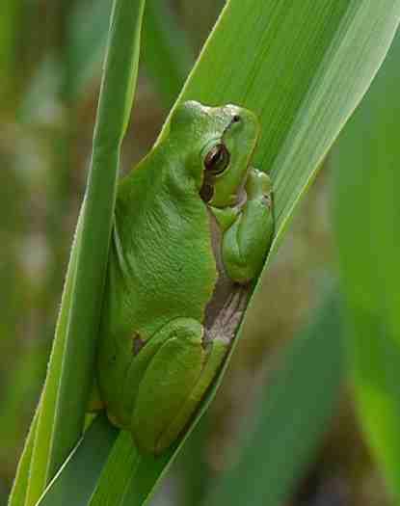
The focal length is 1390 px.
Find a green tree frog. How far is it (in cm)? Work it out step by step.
Position in the image: (181, 269)
Endpoints: (138, 445), (222, 107)
Apparent span = sqrt((222 - 138)**2 + (445 - 107)**2) = 348 px
Physical span ~ 3.8 cm
Depth = focal length * physical span / apparent span = 1390 * 3.8 / 348 = 15.2 cm
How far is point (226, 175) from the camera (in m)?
0.154
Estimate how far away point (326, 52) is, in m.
0.143
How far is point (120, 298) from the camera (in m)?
0.146
